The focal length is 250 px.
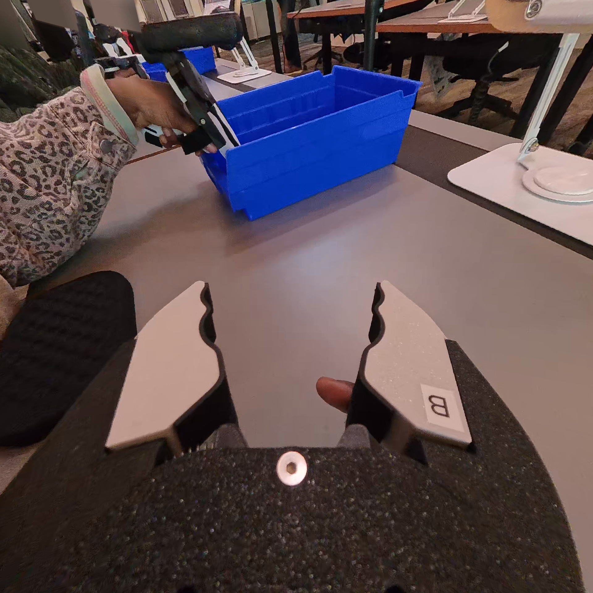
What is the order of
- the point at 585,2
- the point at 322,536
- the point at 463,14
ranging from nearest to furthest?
the point at 322,536, the point at 585,2, the point at 463,14

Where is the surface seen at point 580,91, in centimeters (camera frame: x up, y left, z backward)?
(168.9, -234.6, -205.3)

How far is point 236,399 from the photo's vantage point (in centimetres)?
20.9

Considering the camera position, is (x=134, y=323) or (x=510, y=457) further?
(x=134, y=323)

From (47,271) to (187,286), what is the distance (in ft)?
0.69

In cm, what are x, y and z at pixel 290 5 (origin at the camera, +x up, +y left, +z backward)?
(335.8, 7.0, -287.3)

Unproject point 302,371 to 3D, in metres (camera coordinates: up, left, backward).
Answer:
(-0.065, -0.005, -0.216)

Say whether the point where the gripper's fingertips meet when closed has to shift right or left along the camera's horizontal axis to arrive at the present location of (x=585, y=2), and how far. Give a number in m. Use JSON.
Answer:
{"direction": "right", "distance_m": 0.250}

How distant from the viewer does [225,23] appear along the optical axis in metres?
0.29

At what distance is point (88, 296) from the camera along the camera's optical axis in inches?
11.30

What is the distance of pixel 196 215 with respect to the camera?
0.40 metres

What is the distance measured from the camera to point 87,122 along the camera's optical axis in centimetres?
29.2

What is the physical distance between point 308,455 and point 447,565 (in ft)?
0.09

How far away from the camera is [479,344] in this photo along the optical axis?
0.689 ft

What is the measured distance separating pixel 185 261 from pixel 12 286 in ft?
0.69

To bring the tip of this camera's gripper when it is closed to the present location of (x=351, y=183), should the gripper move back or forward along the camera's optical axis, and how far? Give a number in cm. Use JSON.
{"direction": "forward", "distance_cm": 25.1}

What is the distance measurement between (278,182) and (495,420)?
1.115 feet

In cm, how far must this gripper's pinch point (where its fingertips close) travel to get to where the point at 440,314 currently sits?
16.4

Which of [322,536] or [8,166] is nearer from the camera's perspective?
[322,536]

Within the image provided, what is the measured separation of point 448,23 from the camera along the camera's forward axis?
50.89 inches

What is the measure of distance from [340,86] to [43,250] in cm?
54.0

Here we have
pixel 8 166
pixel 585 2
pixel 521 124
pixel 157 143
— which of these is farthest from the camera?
pixel 521 124

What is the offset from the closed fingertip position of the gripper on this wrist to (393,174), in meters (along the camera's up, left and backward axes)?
(0.186, -0.155, -0.251)

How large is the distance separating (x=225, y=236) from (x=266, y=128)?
254 mm

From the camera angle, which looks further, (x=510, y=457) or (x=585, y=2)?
(x=585, y=2)

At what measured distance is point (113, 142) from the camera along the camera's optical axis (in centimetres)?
31.3

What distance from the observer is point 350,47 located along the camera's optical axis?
7.025 feet
